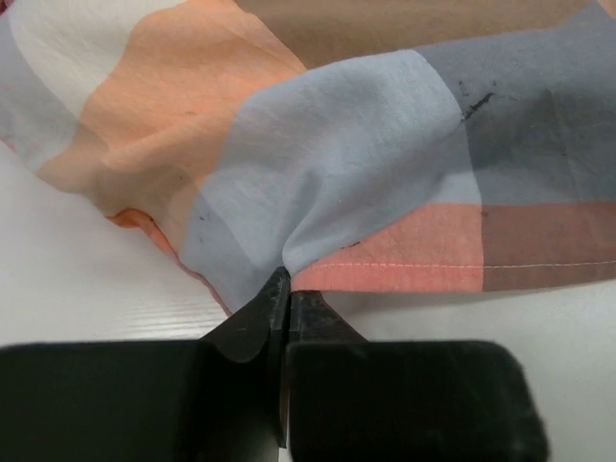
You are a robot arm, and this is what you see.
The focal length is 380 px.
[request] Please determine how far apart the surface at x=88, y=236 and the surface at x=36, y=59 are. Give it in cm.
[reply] approx. 16.1 centimetres
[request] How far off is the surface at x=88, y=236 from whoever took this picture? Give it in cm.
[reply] approx. 30.9 centimetres
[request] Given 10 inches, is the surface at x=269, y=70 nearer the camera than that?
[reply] yep
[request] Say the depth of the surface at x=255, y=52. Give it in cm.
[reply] approx. 18.9 centimetres
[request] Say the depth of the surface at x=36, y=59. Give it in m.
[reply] approx. 0.183 metres
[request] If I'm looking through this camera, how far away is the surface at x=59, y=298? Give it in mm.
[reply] approx. 291 millimetres
